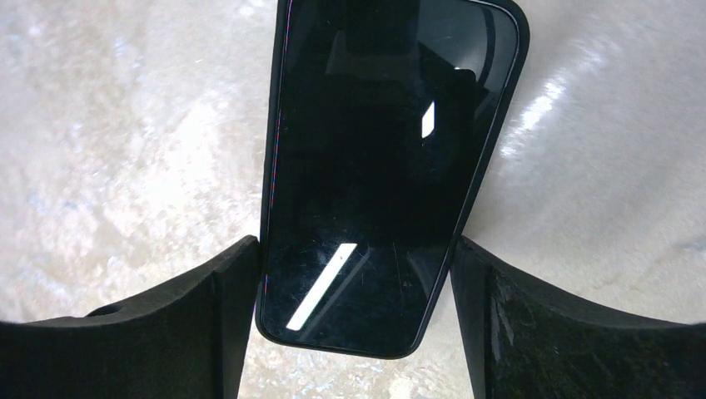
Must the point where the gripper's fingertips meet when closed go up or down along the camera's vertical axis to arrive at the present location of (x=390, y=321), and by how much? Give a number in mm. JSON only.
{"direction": "down", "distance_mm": 34}

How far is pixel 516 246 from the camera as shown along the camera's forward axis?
148 millimetres

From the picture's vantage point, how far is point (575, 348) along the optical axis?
0.063 m

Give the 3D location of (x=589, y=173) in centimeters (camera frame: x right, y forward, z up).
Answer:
(8.3, 13.0, 1.2)

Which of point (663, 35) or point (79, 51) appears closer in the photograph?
point (663, 35)

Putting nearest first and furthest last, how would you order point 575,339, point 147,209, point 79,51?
1. point 575,339
2. point 79,51
3. point 147,209

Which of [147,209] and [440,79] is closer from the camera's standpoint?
[440,79]

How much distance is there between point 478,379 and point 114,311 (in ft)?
0.340

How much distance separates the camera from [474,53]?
0.109m

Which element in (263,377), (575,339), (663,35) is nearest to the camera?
(575,339)

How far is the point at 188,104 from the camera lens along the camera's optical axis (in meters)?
0.139

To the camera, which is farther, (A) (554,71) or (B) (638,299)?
(B) (638,299)

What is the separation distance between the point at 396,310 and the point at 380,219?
4.2 cm

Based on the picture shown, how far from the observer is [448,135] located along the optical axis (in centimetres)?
11.9

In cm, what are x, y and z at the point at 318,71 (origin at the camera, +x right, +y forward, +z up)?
(-1.3, 11.3, 4.2)

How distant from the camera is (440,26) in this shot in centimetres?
10.6

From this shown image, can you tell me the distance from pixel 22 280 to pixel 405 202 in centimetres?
21.9

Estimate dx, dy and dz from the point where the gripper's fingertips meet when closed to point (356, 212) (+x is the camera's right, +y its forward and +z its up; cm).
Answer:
(0.0, -1.7, 1.3)

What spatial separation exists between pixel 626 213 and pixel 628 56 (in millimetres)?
57

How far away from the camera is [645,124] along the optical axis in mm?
120

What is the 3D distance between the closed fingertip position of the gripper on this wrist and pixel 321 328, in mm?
41

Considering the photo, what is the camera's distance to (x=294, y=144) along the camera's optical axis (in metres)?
0.123

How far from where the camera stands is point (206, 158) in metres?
0.149

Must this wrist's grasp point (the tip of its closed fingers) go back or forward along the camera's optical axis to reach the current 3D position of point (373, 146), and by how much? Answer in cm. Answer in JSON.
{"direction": "back", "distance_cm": 2.8}

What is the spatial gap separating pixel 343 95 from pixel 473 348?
3.68 inches

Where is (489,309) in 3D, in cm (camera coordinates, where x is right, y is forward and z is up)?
(3.7, 10.5, -3.0)

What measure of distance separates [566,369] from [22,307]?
277mm
